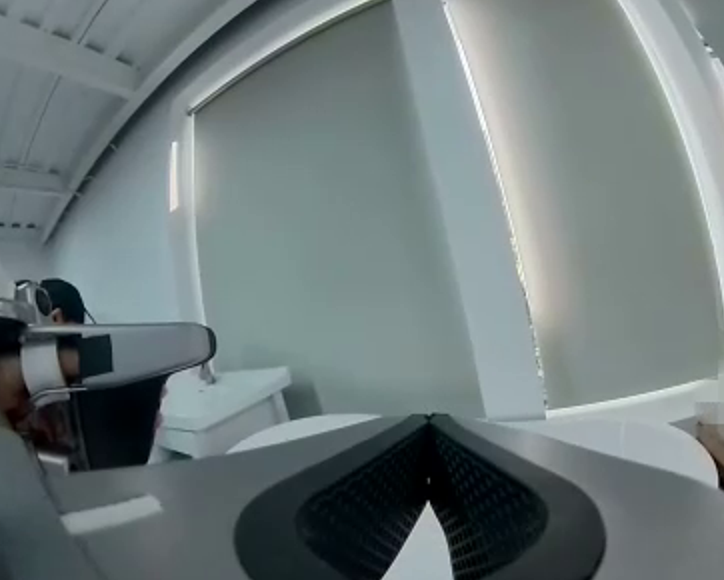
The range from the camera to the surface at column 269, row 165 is 1478 mm.
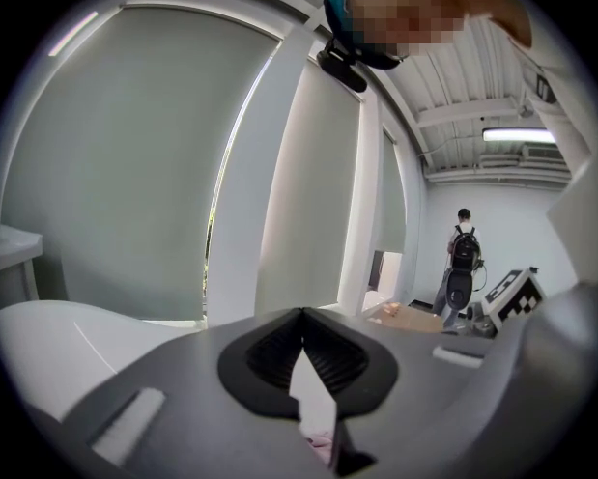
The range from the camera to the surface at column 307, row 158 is 803 mm.
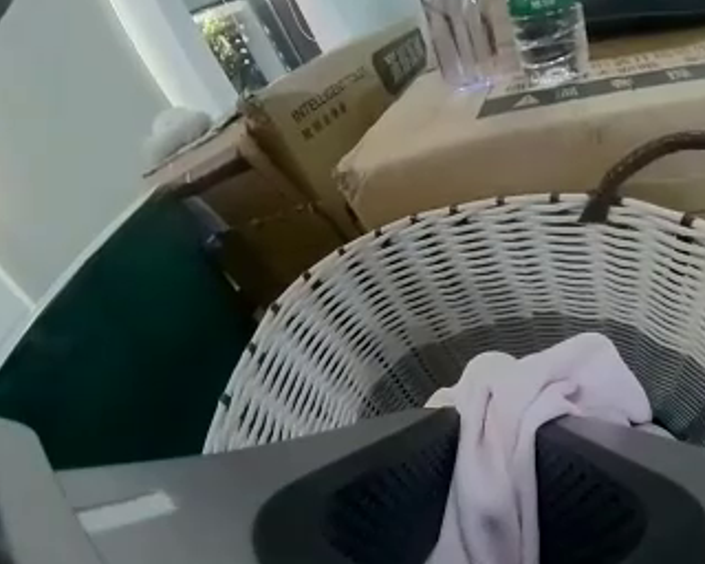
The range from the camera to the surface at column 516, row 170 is 205 mm.
